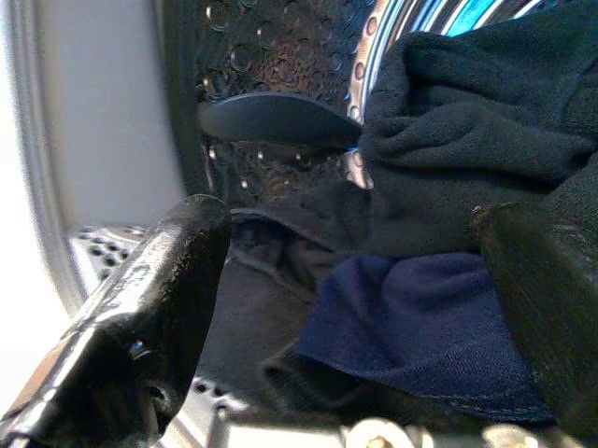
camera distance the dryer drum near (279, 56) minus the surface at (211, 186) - 5 inches
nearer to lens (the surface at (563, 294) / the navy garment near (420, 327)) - the surface at (563, 294)
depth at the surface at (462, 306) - 4 inches
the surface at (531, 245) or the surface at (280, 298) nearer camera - the surface at (531, 245)
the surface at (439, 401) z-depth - 4 inches
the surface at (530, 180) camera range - 5 inches
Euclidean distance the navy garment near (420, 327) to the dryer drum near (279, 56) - 15 inches
